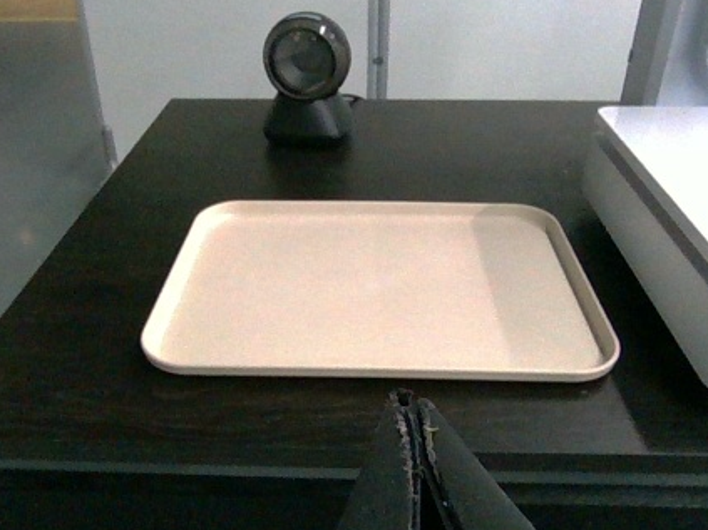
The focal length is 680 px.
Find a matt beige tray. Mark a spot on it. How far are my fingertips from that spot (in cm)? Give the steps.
Where the fingertips would meet: at (407, 421), depth ≈ 10.0 cm
Matt beige tray: at (303, 288), depth ≈ 49.7 cm
Ahead = object depth - fingertip depth = 49.7 - 10.0 = 39.7 cm
Right of the fingertips ≈ -4.2 cm
Down from the fingertips ≈ -0.9 cm
Total distance = √(ahead² + right² + down²) = √(39.7² + (-4.2)² + (-0.9)²) = 39.9 cm
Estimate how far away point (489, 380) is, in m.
0.411
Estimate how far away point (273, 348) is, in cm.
43.7
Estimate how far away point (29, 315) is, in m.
0.472
